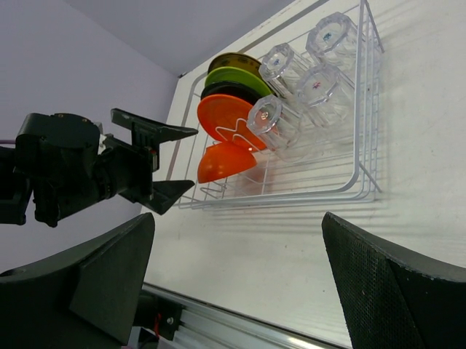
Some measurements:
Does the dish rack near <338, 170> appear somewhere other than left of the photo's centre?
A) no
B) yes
B)
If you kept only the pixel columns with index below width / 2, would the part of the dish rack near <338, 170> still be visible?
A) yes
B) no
B)
